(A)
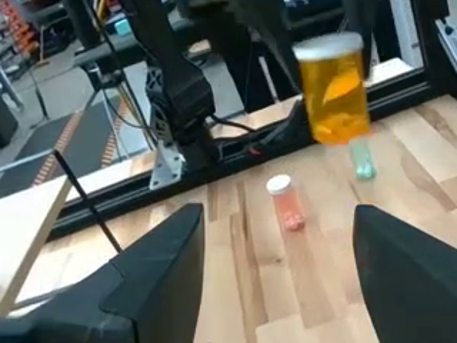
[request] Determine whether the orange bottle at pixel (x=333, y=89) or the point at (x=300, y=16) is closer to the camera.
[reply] orange bottle at pixel (x=333, y=89)
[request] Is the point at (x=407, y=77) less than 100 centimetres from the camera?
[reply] yep
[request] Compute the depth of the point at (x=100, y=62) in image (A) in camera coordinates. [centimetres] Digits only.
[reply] 110.5
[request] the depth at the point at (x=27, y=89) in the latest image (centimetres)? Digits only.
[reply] 466.2
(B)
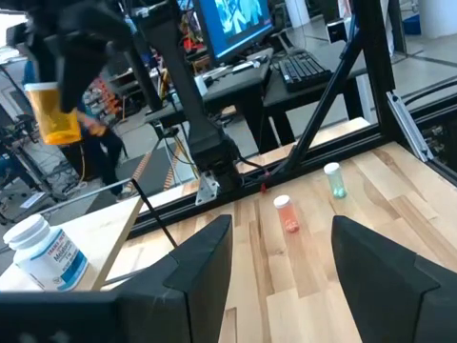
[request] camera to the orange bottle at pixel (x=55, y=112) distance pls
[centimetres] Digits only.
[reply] 35.0
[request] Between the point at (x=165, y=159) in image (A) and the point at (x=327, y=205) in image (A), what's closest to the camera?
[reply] point at (x=327, y=205) in image (A)
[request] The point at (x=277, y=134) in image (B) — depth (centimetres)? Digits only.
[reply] 109.1
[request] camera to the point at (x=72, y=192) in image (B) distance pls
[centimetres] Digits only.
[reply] 384.8
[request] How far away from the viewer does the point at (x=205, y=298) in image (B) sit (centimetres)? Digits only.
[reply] 7.1
